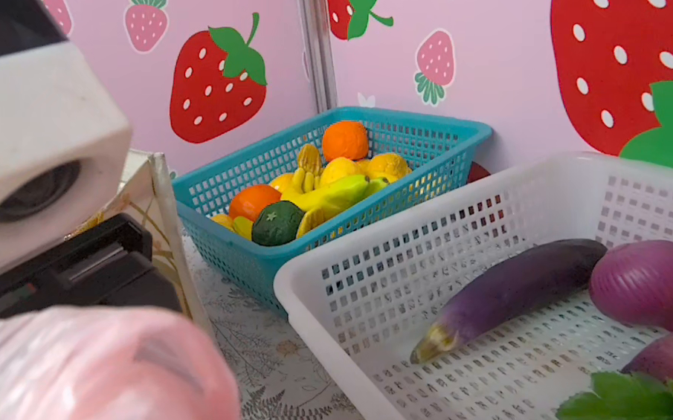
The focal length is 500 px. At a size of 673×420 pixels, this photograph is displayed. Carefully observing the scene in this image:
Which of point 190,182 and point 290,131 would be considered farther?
point 290,131

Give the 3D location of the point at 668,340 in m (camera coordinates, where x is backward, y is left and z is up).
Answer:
(-0.430, -0.230, -0.085)

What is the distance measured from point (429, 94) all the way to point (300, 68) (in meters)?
0.256

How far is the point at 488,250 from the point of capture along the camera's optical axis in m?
0.524

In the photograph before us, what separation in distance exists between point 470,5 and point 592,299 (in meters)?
0.324

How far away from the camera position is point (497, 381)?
440 mm

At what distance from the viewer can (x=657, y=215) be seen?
503 millimetres

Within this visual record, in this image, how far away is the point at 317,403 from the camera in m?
0.442

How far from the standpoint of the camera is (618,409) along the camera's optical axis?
0.342 metres

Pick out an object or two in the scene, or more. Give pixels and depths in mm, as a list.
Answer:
- eggplant [512,289]: 485 mm

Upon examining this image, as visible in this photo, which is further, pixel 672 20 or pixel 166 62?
pixel 166 62

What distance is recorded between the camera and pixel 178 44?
0.737 m

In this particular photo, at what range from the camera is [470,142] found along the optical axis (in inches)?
24.01

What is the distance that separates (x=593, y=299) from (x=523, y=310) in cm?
5.2

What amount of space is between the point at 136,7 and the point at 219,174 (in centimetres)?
27.4

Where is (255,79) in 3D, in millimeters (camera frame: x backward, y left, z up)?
(-826, 141, 209)

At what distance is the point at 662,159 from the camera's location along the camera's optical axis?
50.7 centimetres

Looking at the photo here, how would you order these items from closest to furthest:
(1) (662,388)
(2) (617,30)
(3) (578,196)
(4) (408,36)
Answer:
(1) (662,388) → (2) (617,30) → (3) (578,196) → (4) (408,36)
